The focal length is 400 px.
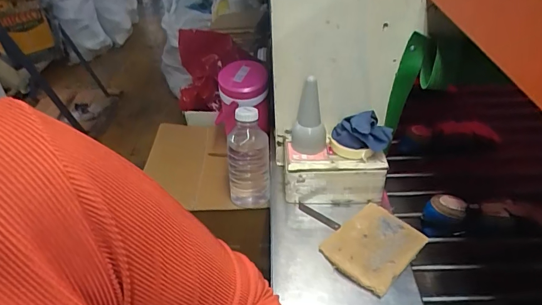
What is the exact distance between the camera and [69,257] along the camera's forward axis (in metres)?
0.163

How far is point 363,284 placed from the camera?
2.119 feet

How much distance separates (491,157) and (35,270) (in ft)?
3.230

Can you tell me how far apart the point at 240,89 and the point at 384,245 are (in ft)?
1.512

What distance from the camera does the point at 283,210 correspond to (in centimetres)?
79.6

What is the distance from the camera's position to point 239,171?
0.873m

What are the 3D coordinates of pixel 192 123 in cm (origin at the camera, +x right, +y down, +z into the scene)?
(-23.3, -8.6, 118.0)

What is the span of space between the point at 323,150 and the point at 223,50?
1.584ft

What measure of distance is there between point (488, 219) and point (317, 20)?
0.493 meters

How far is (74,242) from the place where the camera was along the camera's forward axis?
0.535 feet

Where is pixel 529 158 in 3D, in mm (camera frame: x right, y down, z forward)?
(594, 13, 909)

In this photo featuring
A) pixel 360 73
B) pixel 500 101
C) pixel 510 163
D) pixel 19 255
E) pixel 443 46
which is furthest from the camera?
pixel 500 101

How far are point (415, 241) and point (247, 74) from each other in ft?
1.715

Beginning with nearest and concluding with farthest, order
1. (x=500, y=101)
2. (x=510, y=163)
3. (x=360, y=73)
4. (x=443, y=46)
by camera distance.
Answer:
(x=443, y=46) < (x=360, y=73) < (x=510, y=163) < (x=500, y=101)

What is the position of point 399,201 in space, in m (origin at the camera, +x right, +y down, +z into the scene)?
(0.289, 0.111, 0.890)

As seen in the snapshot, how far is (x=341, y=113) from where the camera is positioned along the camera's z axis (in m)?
0.867

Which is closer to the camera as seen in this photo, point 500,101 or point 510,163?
point 510,163

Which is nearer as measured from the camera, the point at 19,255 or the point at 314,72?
the point at 19,255

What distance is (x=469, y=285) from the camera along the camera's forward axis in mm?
751

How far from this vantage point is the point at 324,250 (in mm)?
694

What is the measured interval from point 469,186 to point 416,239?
0.290 meters

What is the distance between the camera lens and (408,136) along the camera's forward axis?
992 millimetres

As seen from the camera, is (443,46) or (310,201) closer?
(443,46)
